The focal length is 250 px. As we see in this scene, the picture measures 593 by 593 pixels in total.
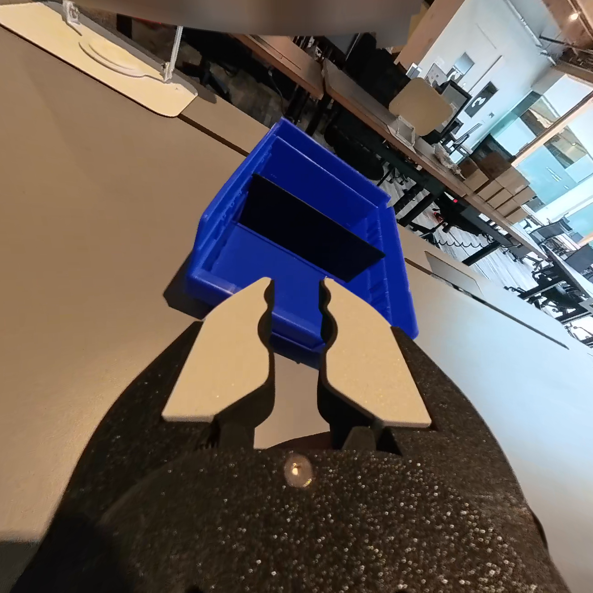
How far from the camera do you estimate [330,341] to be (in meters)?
0.09

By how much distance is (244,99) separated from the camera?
256.8 cm

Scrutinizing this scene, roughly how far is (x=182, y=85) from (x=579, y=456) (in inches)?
43.67

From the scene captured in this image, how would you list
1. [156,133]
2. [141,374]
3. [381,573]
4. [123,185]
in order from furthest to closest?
1. [156,133]
2. [123,185]
3. [141,374]
4. [381,573]

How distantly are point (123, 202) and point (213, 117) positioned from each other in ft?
1.01

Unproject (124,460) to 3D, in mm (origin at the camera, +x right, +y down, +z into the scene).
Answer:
(-37, 35, 53)

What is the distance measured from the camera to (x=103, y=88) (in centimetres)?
35.1

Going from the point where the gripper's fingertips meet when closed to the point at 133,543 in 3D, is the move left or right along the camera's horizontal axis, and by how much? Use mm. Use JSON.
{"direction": "left", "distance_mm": 26}

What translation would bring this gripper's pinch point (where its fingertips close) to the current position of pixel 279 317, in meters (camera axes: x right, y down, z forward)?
(-0.015, 0.030, 0.085)

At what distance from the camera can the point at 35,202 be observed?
22.3cm

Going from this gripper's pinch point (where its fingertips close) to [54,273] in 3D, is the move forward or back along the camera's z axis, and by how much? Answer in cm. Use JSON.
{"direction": "forward", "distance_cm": 5.8}

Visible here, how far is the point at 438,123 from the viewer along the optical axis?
158.2 cm

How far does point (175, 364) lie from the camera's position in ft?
0.24

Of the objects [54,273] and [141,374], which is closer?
[141,374]

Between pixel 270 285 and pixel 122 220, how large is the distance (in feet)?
0.76

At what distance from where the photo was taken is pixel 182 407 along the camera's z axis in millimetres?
63

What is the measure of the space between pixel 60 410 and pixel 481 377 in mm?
630

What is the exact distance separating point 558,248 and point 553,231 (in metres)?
0.36

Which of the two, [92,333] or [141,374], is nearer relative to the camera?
[141,374]

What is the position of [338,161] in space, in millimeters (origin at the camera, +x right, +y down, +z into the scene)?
(65, -210, 386)

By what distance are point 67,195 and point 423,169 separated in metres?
2.12

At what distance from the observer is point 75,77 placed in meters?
0.33

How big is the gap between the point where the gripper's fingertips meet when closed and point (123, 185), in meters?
0.27

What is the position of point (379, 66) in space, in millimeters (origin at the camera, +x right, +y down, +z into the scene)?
(620, -1711, 1853)

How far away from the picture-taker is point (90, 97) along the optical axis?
1.073 ft

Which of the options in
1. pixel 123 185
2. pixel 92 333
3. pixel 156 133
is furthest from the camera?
pixel 156 133
